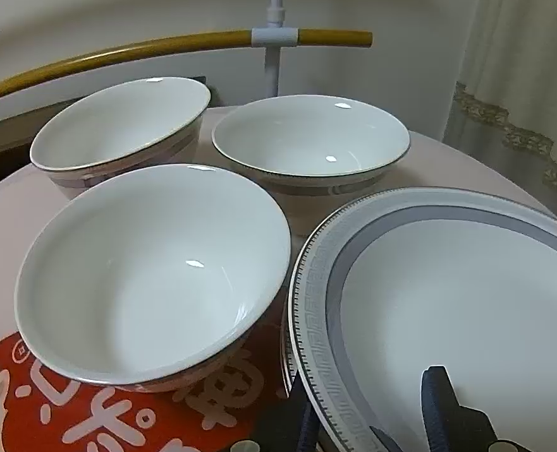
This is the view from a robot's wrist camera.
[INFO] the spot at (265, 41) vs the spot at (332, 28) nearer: spot at (265, 41)
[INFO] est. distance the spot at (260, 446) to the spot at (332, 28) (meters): 1.39
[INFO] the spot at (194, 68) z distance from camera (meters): 1.27
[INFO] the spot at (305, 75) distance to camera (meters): 1.36
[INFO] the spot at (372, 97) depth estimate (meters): 1.44
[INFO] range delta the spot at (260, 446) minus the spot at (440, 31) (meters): -1.18
